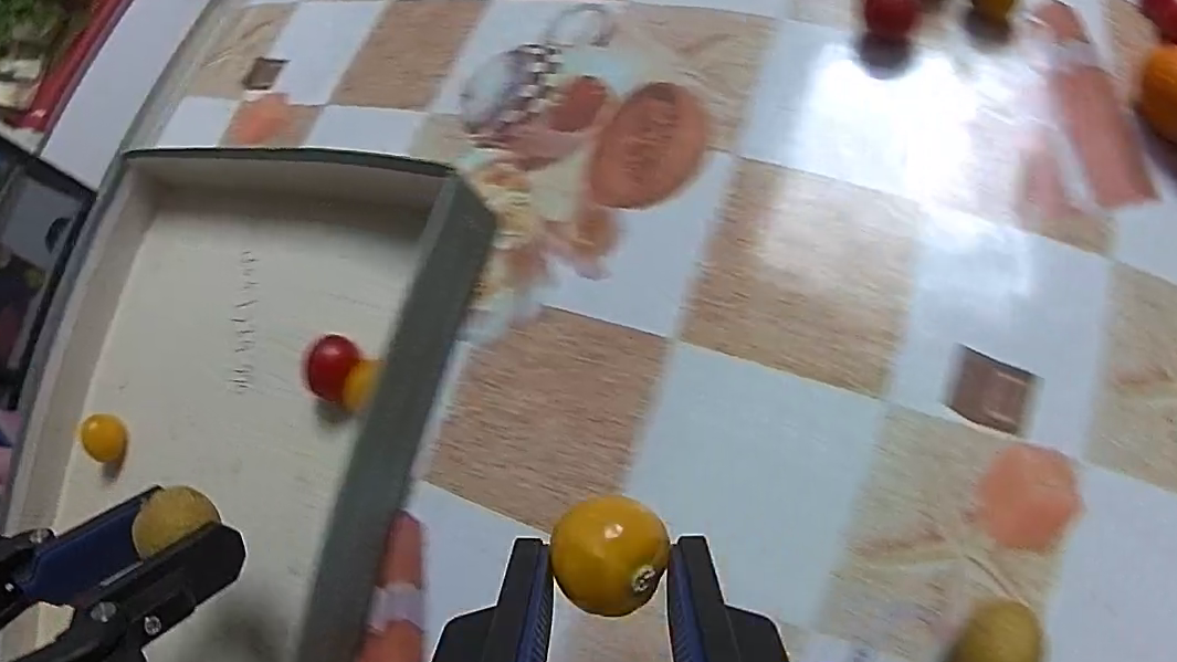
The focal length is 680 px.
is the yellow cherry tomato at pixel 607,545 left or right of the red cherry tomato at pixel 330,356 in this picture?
right
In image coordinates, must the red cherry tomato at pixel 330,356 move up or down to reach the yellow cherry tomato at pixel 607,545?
down
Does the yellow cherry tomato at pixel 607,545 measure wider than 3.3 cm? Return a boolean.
False
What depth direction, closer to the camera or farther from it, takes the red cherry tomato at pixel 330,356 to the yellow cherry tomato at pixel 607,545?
closer
